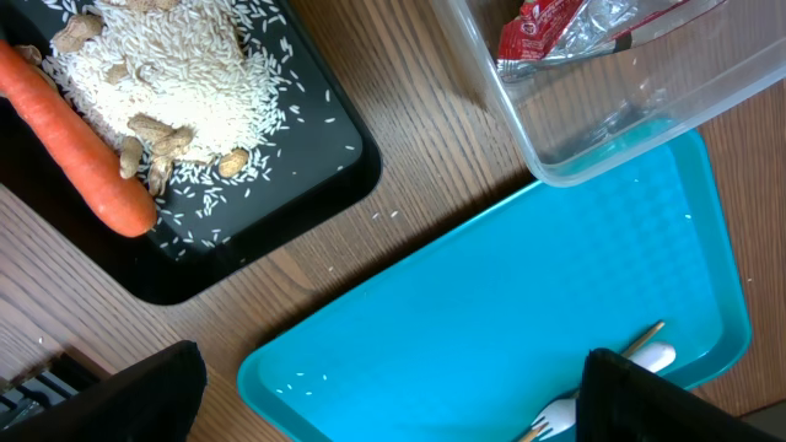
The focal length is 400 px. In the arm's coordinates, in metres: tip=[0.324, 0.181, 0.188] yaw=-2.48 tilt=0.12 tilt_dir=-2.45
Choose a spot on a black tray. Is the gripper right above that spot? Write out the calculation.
Black tray: pixel (307, 184)
Spot straight below the gripper: (357, 146)
Error right in the image ≈ -0.036 m
Error up in the image ≈ -0.027 m
Image right, in the arm's axes = (cos(yaw), sin(yaw)) = (cos(-2.48), sin(-2.48)) = (-0.789, -0.614)
Image up, in the arm's axes = (-sin(yaw), cos(yaw)) = (0.614, -0.789)
Move = error right × image right + error up × image up = -0.036 × (-0.789, -0.614) + (-0.027) × (0.614, -0.789) = (0.012, 0.043) m
Goal = tip + move = (0.324, 0.181) + (0.012, 0.043) = (0.336, 0.224) m
Distance to move = √(0.012² + 0.043²) = 0.045 m
Lined up (within 0.02 m)? 0.045 ≥ 0.02, so no
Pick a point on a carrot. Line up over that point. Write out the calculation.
Carrot: pixel (74, 135)
Spot straight below the gripper: (357, 146)
Error right in the image ≈ -0.162 m
Error up in the image ≈ 0.016 m
Image right, in the arm's axes = (cos(yaw), sin(yaw)) = (cos(-2.48), sin(-2.48)) = (-0.789, -0.614)
Image up, in the arm's axes = (-sin(yaw), cos(yaw)) = (0.614, -0.789)
Move = error right × image right + error up × image up = -0.162 × (-0.789, -0.614) + 0.016 × (0.614, -0.789) = (0.138, 0.087) m
Goal = tip + move = (0.324, 0.181) + (0.138, 0.087) = (0.462, 0.268) m
Distance to move = √(0.138² + 0.087²) = 0.163 m
Already lined up (within 0.02 m)? 0.163 ≥ 0.02, so no
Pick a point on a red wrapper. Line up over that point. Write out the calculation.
Red wrapper: pixel (539, 30)
Spot straight below the gripper: (357, 146)
Error right in the image ≈ 0.096 m
Error up in the image ≈ 0.072 m
Image right, in the arm's axes = (cos(yaw), sin(yaw)) = (cos(-2.48), sin(-2.48)) = (-0.789, -0.614)
Image up, in the arm's axes = (-sin(yaw), cos(yaw)) = (0.614, -0.789)
Move = error right × image right + error up × image up = 0.096 × (-0.789, -0.614) + 0.072 × (0.614, -0.789) = (-0.032, -0.116) m
Goal = tip + move = (0.324, 0.181) + (-0.032, -0.116) = (0.292, 0.065) m
Distance to move = √((-0.032)² + (-0.116)²) = 0.120 m
Already lined up (within 0.02 m)? 0.120 ≥ 0.02, so no
